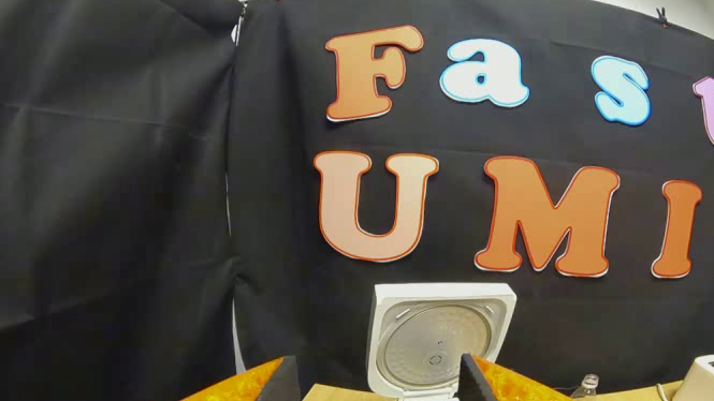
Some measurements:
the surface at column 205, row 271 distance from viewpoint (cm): 90.0
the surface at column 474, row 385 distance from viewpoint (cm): 11.1
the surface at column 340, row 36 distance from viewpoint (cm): 93.7
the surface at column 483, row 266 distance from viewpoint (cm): 78.9
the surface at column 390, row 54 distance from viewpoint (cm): 89.4
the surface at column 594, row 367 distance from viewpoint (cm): 67.8
